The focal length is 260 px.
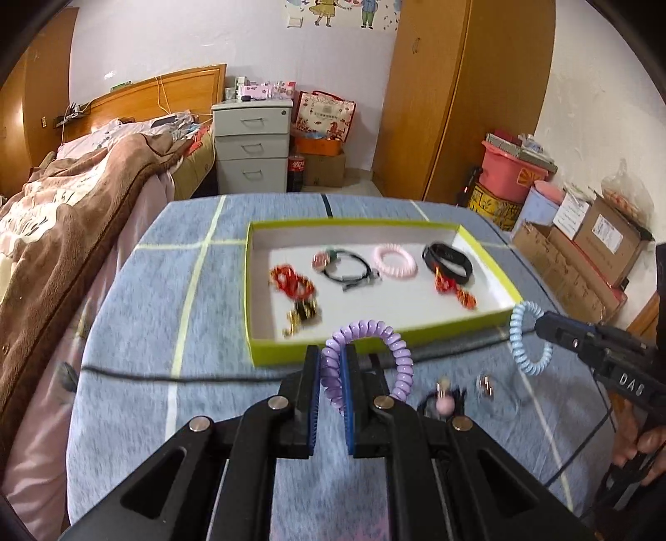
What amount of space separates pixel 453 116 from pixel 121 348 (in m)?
1.194

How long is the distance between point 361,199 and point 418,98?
40.95 inches

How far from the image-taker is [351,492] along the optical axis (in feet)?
0.399

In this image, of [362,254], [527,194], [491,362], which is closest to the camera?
[491,362]

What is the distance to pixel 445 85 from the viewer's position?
0.725 m

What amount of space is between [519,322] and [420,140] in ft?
3.813

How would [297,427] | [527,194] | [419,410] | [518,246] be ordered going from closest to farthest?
1. [297,427]
2. [419,410]
3. [518,246]
4. [527,194]

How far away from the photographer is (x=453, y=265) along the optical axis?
29.9cm

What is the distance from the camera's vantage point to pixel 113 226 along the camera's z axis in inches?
16.18

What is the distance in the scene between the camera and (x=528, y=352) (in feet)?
0.696

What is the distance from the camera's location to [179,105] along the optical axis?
1085mm

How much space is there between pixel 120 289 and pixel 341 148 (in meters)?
1.565

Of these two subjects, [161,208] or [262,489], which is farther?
[161,208]

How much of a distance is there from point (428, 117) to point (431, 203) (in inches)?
32.19

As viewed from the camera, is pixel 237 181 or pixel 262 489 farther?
pixel 237 181

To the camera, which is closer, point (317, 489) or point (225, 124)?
point (317, 489)

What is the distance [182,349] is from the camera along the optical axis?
175 mm

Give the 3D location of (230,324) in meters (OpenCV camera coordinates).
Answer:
(-0.082, 0.032, 0.201)

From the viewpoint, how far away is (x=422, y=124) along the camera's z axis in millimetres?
970

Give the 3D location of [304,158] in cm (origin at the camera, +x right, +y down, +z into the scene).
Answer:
(-14.9, -77.6, 141.1)

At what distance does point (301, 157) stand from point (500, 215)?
3.673ft

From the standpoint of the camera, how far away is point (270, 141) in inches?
43.49

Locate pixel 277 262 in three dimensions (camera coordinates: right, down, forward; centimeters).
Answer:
(-5.4, -2.5, 26.2)
